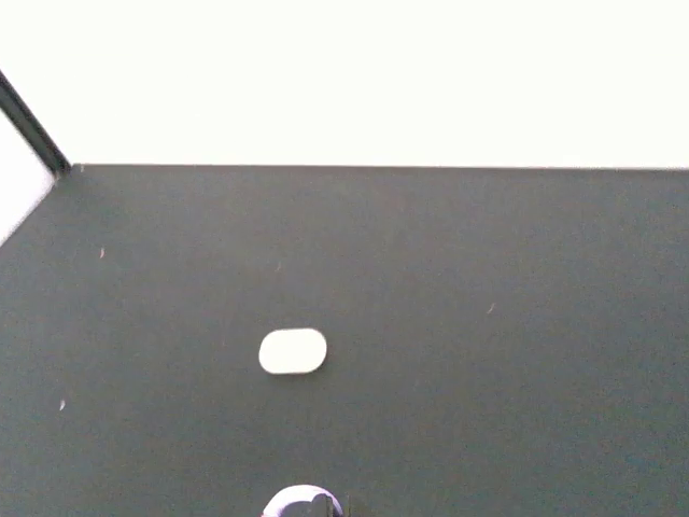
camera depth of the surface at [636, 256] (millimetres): 504
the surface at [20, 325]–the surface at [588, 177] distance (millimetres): 738
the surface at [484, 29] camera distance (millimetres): 514
